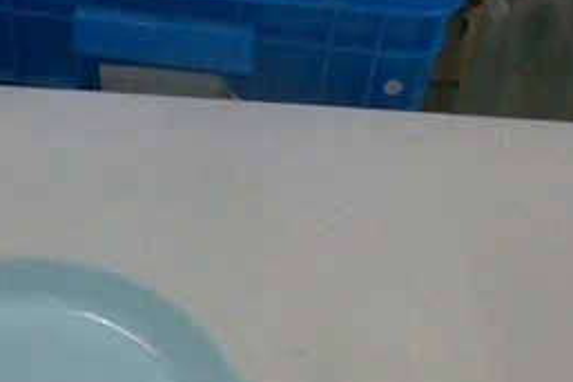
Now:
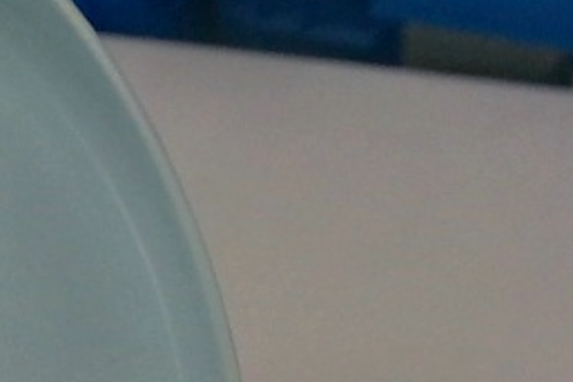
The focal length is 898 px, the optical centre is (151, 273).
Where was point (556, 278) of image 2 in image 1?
[228, 211]
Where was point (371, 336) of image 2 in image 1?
[90, 259]
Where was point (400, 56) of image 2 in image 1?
[99, 93]
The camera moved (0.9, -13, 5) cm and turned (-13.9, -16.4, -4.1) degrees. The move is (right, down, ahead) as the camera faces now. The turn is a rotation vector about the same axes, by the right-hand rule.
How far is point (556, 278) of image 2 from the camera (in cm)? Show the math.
Same point in image 1: (228, 211)
Lens distortion: small
Without the rotation = (228, 211) rotated by (13.9, 16.4, 4.1) degrees = (527, -14)
Parallax in y = -14 - 278 = -292 px
Pixels from centre = -14 - 273 = -287 px
Depth = (focal length * move down - pixels from centre * move ahead) / parallax = (898 * (-13) - (-287) * 5) / (-292) = (-11674 - (-1435)) / (-292) = -10239 / (-292) = 35.1 cm
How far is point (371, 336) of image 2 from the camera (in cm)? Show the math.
Same point in image 1: (90, 259)
Lens distortion: small
Without the rotation = (90, 259) rotated by (13.9, 16.4, 4.1) degrees = (363, 37)
Parallax in y = 37 - 336 = -299 px
Pixels from centre = 37 - 273 = -236 px
Depth = (focal length * move down - pixels from centre * move ahead) / parallax = (898 * (-13) - (-236) * 5) / (-299) = (-11674 - (-1180)) / (-299) = -10494 / (-299) = 35.1 cm
